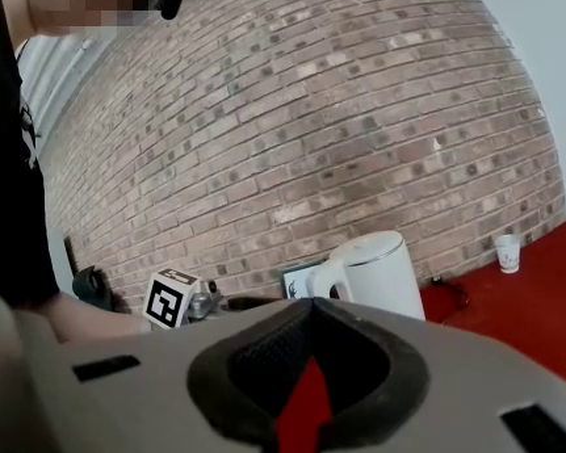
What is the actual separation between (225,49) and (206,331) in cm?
87.0

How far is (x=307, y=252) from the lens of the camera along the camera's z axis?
1.986 ft

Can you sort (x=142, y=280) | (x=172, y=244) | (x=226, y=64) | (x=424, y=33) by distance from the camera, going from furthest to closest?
(x=142, y=280) → (x=172, y=244) → (x=226, y=64) → (x=424, y=33)

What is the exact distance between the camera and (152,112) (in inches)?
27.80

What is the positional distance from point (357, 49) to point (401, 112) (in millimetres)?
251

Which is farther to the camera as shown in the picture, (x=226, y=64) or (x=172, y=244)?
(x=172, y=244)

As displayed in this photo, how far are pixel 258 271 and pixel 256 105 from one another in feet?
1.773

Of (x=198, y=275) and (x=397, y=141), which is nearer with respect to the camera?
(x=397, y=141)

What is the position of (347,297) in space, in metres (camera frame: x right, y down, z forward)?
(0.097, 0.112, 0.293)

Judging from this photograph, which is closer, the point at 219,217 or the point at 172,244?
the point at 219,217

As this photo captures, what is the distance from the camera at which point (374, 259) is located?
27.6cm

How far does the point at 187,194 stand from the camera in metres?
0.704

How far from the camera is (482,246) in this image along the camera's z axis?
0.434m

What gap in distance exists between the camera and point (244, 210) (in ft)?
2.110

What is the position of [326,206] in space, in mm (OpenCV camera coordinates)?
(125, -57, 564)

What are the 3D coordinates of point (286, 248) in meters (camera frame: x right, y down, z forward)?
(0.012, 0.070, 0.623)

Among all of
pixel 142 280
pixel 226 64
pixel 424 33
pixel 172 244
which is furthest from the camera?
pixel 142 280

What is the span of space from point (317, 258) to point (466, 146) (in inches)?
22.56

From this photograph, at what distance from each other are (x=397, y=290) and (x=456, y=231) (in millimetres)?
386

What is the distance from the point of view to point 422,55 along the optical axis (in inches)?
15.10

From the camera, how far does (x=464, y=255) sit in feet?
1.504

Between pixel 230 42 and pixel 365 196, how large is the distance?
742 millimetres

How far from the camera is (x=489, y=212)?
41.1 centimetres
